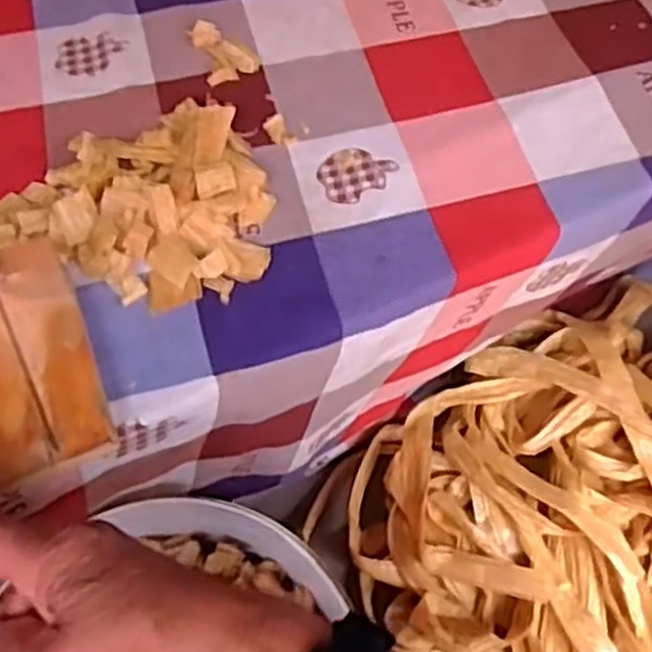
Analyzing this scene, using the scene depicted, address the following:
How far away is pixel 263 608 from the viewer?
29.5 centimetres

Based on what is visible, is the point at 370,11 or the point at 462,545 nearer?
the point at 370,11

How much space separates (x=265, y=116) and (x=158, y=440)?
8.67 inches

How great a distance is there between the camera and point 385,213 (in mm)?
482

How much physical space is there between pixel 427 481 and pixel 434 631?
0.118 metres

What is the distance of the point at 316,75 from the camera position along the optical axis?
53.1 centimetres

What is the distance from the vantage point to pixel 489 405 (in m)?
0.755

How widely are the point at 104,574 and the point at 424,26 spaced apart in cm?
43.7

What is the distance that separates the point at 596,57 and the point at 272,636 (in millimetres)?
453

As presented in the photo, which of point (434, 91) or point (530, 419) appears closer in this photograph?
point (434, 91)

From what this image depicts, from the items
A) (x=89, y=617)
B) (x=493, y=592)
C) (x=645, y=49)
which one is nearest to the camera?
(x=89, y=617)

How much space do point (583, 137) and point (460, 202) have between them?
105mm

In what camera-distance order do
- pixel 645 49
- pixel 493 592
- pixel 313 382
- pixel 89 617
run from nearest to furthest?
1. pixel 89 617
2. pixel 313 382
3. pixel 645 49
4. pixel 493 592

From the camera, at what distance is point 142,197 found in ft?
1.499

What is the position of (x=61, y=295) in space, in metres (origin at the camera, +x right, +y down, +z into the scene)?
(-0.142, -0.018, 0.415)

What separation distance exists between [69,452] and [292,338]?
0.130 meters

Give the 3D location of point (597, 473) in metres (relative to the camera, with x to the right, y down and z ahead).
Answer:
(0.246, 0.129, 0.718)

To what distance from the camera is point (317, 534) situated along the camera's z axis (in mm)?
766

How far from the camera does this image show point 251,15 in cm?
55.2

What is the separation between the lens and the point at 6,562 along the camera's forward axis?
0.307 metres

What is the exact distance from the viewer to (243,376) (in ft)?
1.423

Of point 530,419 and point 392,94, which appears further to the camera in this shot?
point 530,419

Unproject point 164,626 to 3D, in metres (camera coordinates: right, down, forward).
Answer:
(-0.055, 0.101, 0.284)
